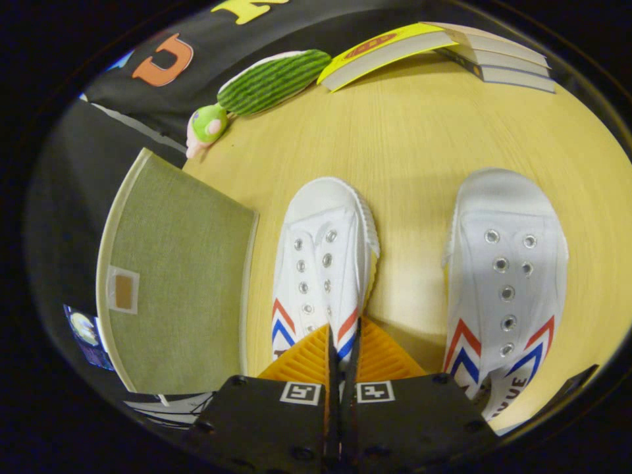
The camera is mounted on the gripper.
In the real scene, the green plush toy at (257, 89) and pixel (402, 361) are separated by 53.5 centimetres, point to point.
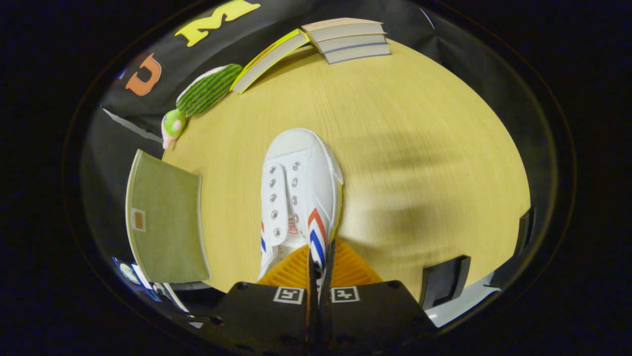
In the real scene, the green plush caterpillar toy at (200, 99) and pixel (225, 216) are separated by 46.3 centimetres, point to point.
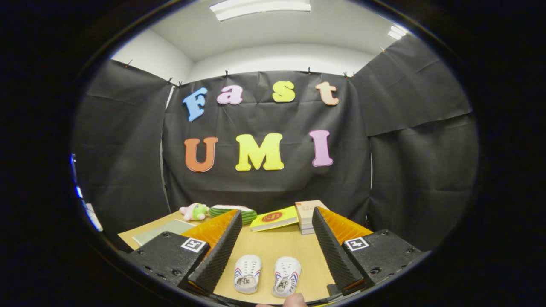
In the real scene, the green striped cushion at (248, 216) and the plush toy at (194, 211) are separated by 35.0 centimetres, point to point.
